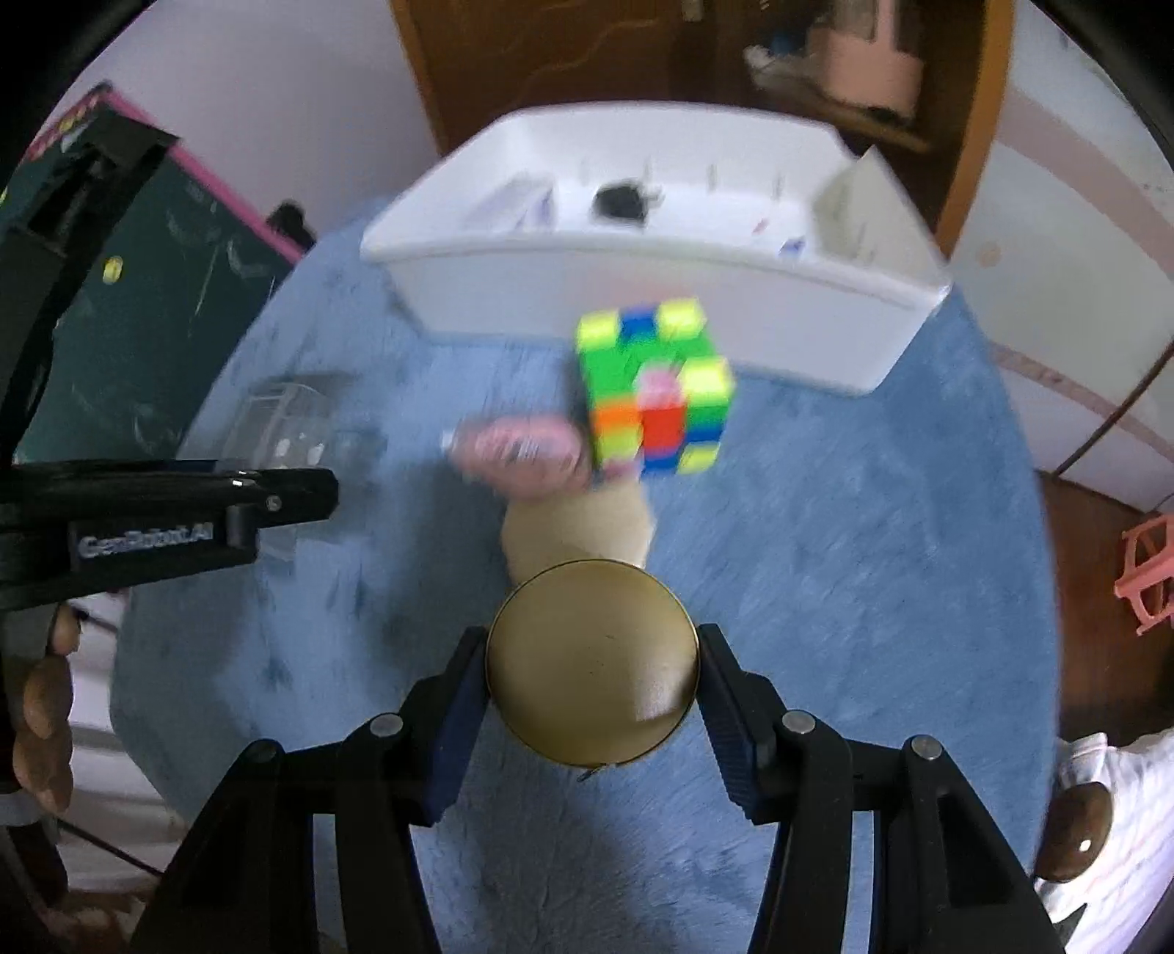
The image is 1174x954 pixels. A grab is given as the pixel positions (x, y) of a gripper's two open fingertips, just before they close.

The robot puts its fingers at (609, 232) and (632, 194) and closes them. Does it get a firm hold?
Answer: Yes

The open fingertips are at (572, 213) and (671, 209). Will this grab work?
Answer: Yes

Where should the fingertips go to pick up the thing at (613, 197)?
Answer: [[582, 217], [660, 210]]

